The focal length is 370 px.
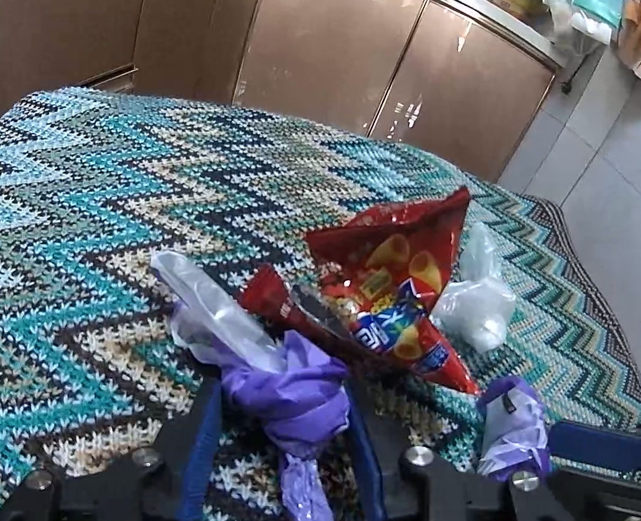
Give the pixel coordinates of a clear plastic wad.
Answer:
[476, 307]

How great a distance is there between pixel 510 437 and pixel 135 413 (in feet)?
0.464

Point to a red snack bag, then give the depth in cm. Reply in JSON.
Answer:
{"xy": [396, 295], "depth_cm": 13.1}

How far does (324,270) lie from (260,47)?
1.074m

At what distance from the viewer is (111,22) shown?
36.8cm

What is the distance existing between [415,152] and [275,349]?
0.292m

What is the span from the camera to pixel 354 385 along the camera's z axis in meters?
0.111

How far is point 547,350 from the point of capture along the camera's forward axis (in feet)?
0.716

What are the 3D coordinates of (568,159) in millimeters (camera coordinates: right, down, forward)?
(720, -303, 850)

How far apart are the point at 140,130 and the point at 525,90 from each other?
1.119 metres

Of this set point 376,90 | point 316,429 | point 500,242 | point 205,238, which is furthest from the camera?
point 376,90

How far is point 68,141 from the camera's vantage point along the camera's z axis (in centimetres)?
19.6

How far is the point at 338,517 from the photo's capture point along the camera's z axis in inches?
3.99

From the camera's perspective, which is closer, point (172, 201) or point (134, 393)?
point (134, 393)

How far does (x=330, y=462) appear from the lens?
116mm

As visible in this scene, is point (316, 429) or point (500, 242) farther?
point (500, 242)

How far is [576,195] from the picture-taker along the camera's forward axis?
0.873 meters

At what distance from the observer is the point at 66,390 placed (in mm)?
97

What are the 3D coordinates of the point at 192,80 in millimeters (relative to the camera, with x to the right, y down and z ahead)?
(-283, -422, 734)
